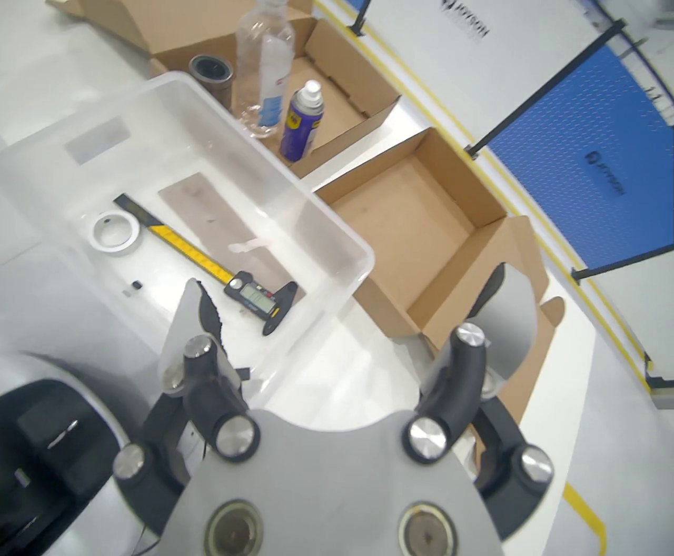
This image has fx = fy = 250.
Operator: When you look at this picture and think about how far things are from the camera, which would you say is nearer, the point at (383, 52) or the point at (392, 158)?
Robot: the point at (392, 158)
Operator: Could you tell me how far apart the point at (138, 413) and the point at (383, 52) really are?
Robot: about 296.2cm
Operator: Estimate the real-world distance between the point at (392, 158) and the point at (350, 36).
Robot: about 245.0cm
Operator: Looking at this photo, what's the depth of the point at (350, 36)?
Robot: about 207.9cm
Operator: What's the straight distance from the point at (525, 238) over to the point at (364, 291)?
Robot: about 36.3cm
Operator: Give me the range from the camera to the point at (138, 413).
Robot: about 72.1cm
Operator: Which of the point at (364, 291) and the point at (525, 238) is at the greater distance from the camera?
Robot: the point at (525, 238)
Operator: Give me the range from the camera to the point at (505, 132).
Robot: about 194.4cm
